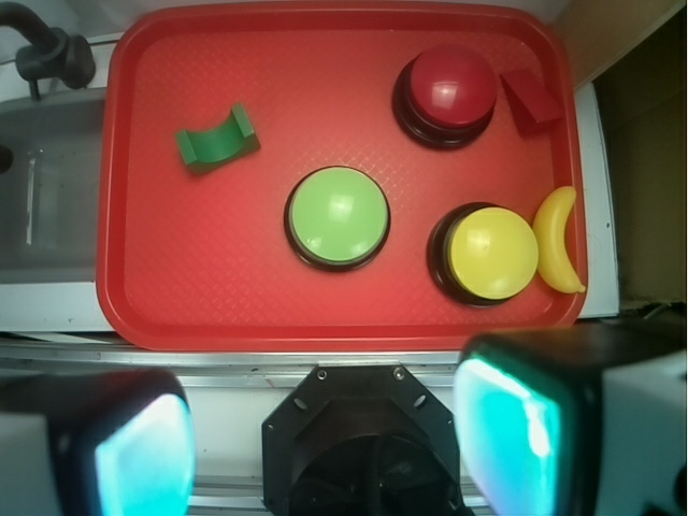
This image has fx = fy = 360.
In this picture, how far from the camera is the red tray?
12.0 inches

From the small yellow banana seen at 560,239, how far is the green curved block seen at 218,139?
11.8 inches

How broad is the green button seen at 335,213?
3.2 inches

